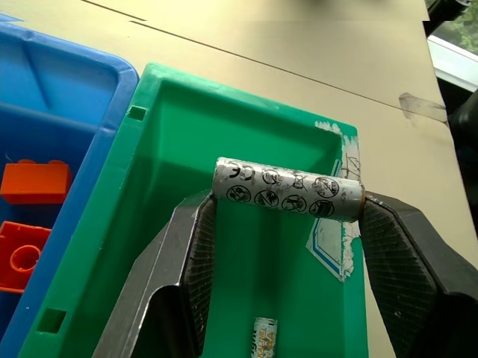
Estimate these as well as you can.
What's the minimum gripper opening that fits around the battery in centimeters? -> 1.3 cm
What size is the battery along its longest edge in centimeters? -> 4.9 cm
